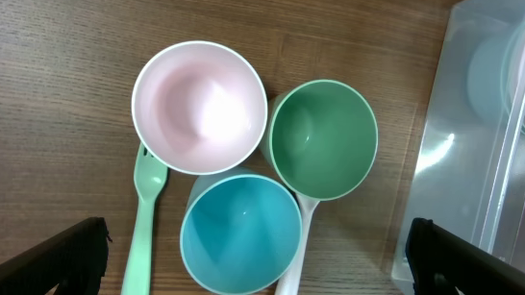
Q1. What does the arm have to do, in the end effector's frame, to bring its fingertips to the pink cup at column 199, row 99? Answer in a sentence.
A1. Using the gripper's own axes, the move from the fingertips to the pink cup at column 199, row 99 is 4.8 centimeters to the left, 2.3 centimeters down and 16.7 centimeters forward.

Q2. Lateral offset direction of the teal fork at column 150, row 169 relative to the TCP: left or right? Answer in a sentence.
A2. Relative to the end effector, the teal fork at column 150, row 169 falls on the left.

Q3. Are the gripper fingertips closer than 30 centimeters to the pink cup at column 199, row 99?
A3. Yes.

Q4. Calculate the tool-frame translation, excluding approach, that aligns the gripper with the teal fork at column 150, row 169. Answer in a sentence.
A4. The in-plane displacement from the gripper axis to the teal fork at column 150, row 169 amounts to 8.6 centimeters to the left and 7.0 centimeters down.

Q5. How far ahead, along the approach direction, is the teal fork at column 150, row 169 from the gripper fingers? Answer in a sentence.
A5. The teal fork at column 150, row 169 lies ahead of the gripper tips, along the gripper axis, by 13.5 centimeters.

